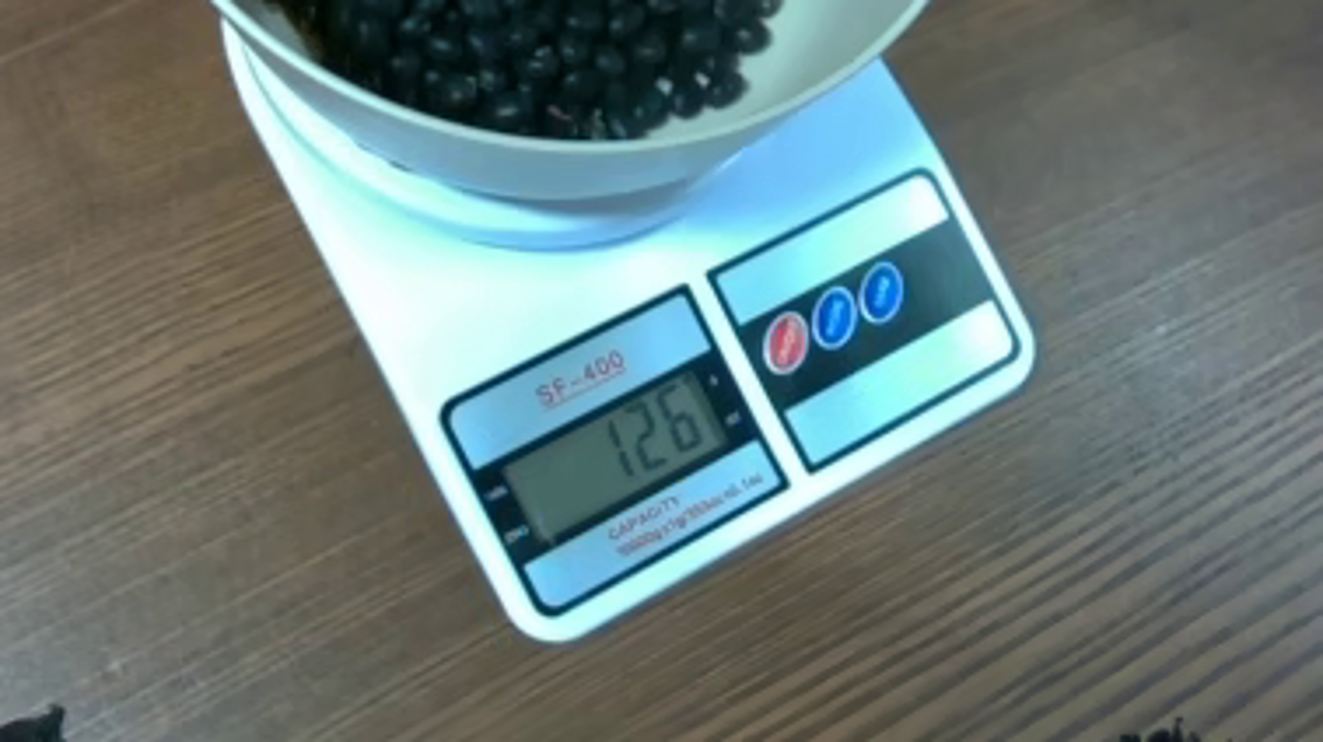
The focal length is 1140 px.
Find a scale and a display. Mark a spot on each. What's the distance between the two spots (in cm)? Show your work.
Scale: pixel (673, 355), depth ~ 27.5 cm
Display: pixel (642, 439), depth ~ 27.2 cm
Difference across the image ~ 2.1 cm
Depth difference = 27.5 - 27.2 = 0.3 cm
Distance = sqrt(difference across the image**2 + depth difference**2) = sqrt(2.1**2 + 0.3**2) = 2.1 cm
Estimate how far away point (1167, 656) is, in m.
0.30
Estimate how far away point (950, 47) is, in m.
0.33
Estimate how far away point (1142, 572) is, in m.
0.30
